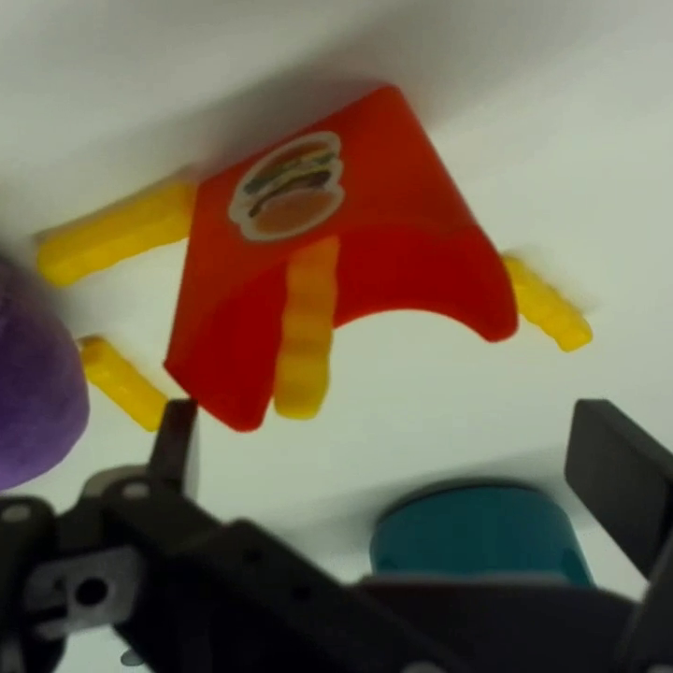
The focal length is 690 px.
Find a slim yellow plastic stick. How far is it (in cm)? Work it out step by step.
Position in the image: (307, 321)
Opposite edges: (282, 324), (332, 329)
Size in pixels = √((332 - 282)² + (329 - 324)²) = 50 px
True size ≈ 1.2 cm
Distance from the camera = focal length × true size / size in pixels = 690 × 1.2 / 50 = 16.6 cm
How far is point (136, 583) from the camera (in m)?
0.116
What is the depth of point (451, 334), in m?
0.265
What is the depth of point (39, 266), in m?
0.217
